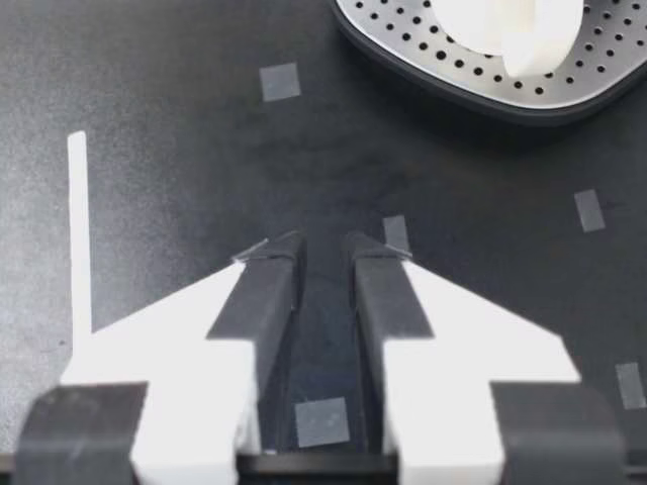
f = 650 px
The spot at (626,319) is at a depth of 28.4 cm.
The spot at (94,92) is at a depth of 33.7 cm.
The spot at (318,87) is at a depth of 32.6 cm.
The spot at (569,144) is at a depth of 30.6 cm.
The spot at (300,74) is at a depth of 32.8 cm.
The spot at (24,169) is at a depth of 33.0 cm.
